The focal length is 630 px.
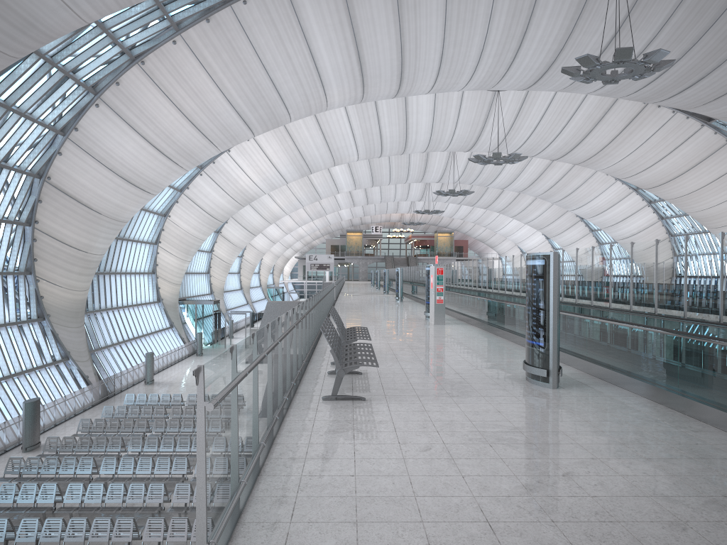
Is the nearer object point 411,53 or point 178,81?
point 178,81

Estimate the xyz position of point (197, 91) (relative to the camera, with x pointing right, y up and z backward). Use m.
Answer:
(-7.37, 8.06, -27.99)

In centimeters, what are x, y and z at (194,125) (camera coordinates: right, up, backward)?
(-797, 693, -2963)

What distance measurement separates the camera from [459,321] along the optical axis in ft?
68.7

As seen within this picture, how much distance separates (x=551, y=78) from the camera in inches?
1308

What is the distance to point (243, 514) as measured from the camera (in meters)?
4.09

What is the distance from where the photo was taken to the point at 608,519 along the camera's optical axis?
4.05 m

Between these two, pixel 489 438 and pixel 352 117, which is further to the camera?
pixel 352 117

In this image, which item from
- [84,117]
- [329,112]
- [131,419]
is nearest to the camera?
[131,419]

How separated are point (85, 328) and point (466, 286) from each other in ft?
68.6

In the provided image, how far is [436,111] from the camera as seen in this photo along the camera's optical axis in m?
45.4

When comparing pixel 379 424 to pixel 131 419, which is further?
pixel 131 419

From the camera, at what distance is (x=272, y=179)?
4911 cm

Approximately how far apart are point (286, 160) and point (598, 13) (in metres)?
25.6

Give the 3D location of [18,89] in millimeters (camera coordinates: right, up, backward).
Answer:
(-12252, 6498, -22379)

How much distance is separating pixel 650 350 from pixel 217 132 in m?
26.6

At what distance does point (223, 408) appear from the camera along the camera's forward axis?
4.06m

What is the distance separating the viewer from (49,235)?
29.3 m

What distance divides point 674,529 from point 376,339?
11.2 metres

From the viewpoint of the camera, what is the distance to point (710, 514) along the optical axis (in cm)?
414

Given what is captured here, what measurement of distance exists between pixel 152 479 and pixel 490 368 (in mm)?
12514

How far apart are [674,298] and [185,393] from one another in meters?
28.3

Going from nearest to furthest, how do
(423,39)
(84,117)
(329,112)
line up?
(84,117), (423,39), (329,112)
